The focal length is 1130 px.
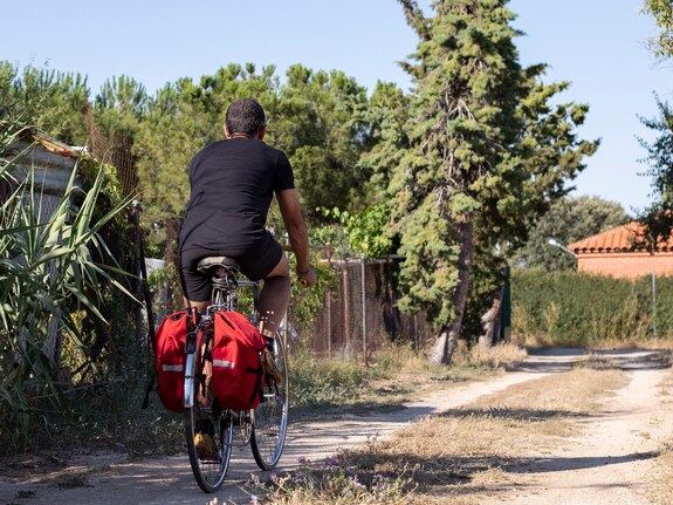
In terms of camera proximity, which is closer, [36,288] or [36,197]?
[36,288]

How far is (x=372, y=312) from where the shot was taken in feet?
64.4

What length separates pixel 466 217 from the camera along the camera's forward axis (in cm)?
1951

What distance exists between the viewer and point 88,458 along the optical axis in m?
7.16

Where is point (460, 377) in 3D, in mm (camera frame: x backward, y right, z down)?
(-17185, 1887, 1905)

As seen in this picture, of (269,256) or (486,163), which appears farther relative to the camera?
(486,163)

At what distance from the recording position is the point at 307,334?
15.8 m

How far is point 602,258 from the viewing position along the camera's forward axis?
46.6 metres

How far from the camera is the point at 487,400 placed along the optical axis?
1256cm

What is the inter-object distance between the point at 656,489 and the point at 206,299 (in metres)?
2.67

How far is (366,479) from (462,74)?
14.1 m

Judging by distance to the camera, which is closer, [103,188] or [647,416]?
[103,188]

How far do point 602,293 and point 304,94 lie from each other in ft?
37.8

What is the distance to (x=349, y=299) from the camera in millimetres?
18389

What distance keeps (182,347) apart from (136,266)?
392 cm

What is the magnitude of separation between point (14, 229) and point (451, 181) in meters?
14.9

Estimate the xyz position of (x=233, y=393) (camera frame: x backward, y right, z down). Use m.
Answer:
(-5.56, -0.51, 0.69)

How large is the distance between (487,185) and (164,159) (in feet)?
41.6

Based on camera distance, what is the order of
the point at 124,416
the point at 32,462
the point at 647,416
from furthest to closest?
1. the point at 647,416
2. the point at 124,416
3. the point at 32,462

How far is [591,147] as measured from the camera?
2488cm

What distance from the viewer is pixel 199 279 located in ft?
19.3

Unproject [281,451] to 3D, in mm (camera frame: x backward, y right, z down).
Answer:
(-6926, -337, 1218)

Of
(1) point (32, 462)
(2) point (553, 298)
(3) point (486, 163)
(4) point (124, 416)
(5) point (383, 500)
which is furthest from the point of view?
(2) point (553, 298)
